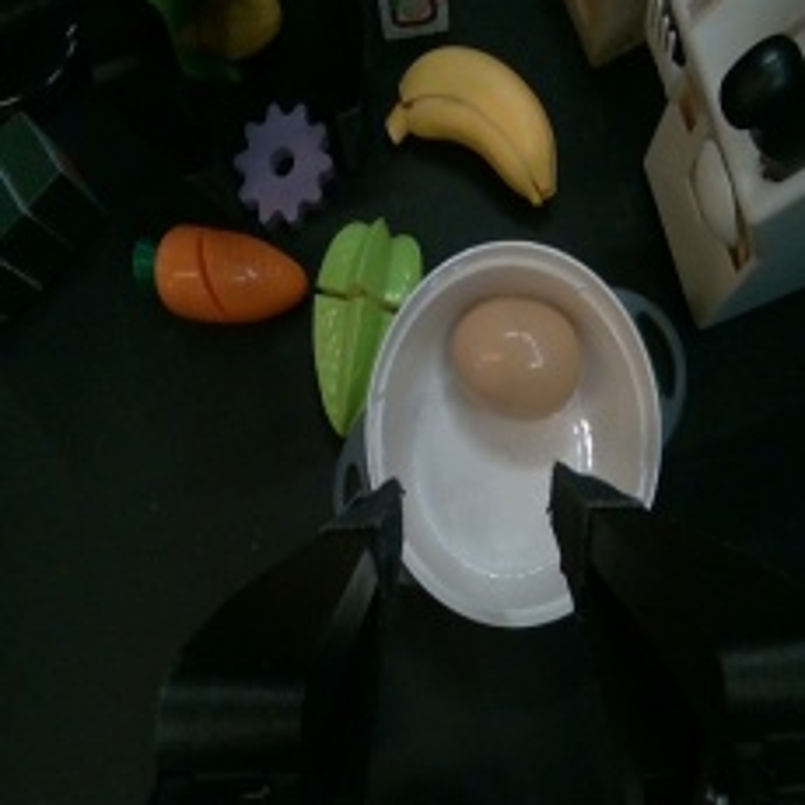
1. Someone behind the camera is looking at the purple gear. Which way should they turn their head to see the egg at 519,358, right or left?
right
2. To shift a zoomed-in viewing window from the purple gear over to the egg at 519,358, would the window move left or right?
right
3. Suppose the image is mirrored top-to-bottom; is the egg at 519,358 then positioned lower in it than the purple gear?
no
